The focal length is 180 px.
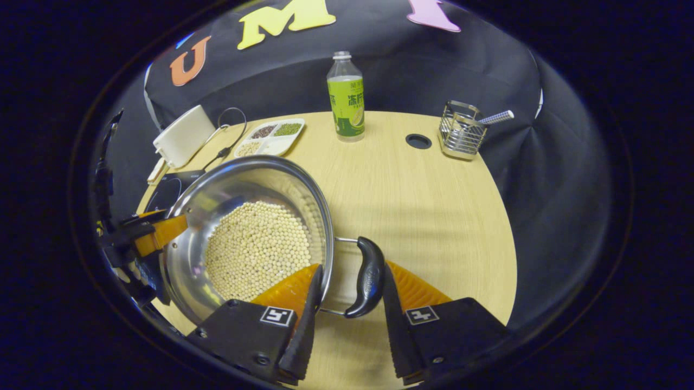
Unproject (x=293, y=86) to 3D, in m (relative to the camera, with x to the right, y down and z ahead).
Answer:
(-0.190, -0.435, 0.448)

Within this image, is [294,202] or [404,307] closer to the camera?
[404,307]

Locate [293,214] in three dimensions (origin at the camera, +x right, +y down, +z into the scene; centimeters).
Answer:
(-7.9, 2.4, 23.5)

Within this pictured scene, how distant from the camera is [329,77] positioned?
231 mm

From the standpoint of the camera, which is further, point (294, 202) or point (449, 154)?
point (449, 154)

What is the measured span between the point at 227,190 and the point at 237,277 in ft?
0.498

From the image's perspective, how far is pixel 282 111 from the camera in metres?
0.537

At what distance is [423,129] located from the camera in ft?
1.215

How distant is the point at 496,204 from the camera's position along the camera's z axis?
8.99 inches

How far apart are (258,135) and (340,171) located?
0.273 m

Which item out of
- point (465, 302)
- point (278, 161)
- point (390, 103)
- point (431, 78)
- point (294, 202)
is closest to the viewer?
point (465, 302)

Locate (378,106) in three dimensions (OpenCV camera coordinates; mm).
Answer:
(101, -360, 508)

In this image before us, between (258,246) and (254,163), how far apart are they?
130mm

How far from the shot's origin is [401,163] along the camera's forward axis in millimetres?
299

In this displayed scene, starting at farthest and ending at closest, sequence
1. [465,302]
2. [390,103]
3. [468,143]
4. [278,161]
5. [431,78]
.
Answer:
[390,103]
[431,78]
[468,143]
[278,161]
[465,302]

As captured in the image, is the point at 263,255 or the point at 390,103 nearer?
the point at 263,255

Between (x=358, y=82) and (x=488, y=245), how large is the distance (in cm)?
36.5

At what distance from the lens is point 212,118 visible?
0.519m

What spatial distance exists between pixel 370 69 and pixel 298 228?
54.2cm

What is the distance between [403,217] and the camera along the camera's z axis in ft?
0.771

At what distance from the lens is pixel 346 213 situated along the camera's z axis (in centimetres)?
24.7

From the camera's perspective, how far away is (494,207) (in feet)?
0.741

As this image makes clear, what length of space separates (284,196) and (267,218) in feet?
0.156
